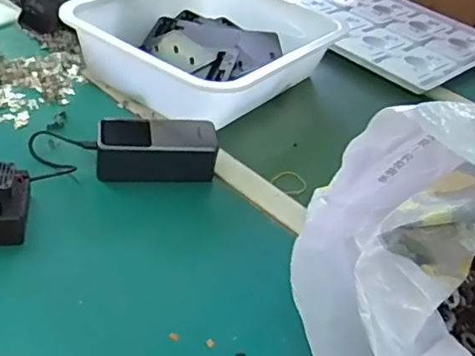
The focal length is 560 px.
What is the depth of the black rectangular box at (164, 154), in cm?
61.2
